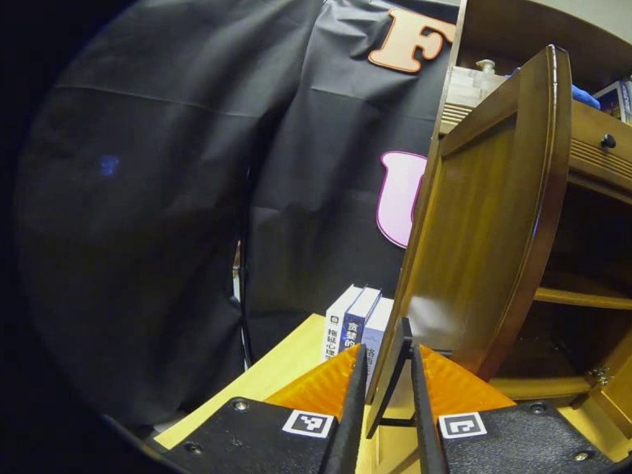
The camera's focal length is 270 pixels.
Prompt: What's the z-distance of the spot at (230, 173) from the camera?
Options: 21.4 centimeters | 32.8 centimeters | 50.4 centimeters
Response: 50.4 centimeters

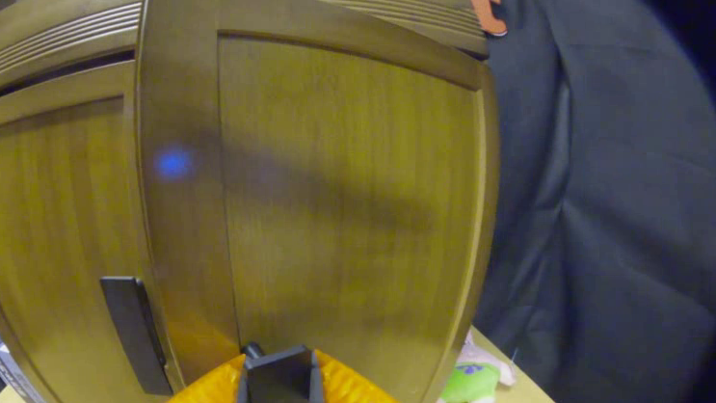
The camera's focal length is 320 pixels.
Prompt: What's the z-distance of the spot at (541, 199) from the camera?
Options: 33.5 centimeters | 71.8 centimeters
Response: 71.8 centimeters

